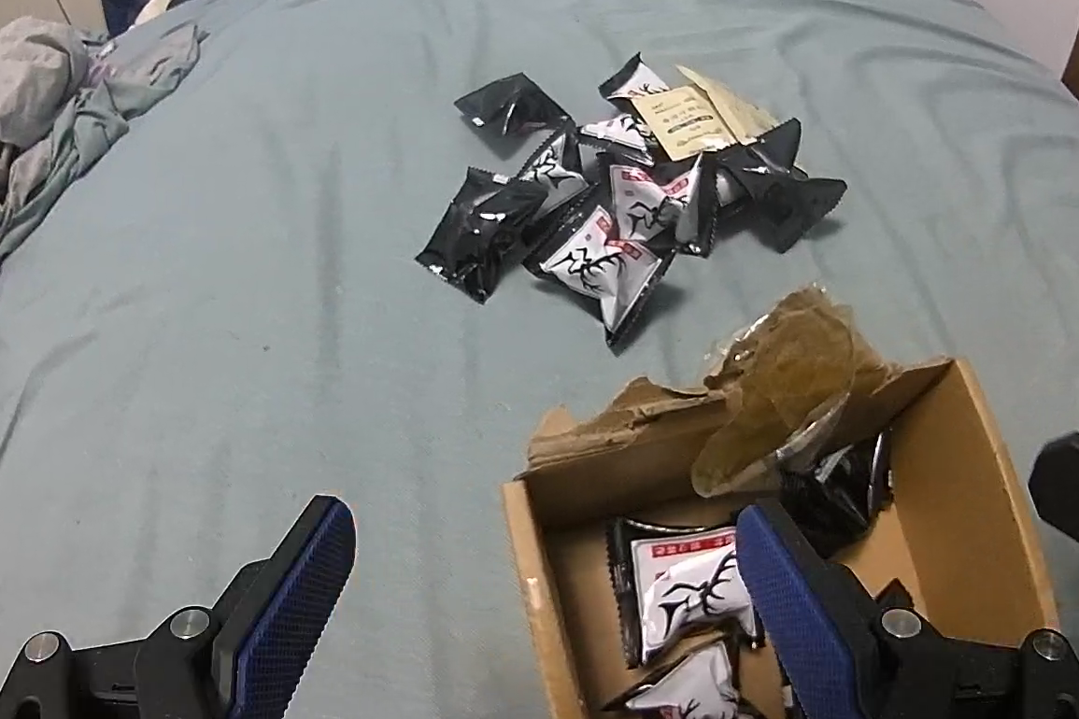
The brown box located at (955, 534), as compared with the black packet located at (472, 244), is found further to the right in the image.
the brown box located at (955, 534) is the destination; in depth from the camera, the black packet goes closer
The vertical direction in the picture that takes the brown box located at (955, 534) to the black packet is up.
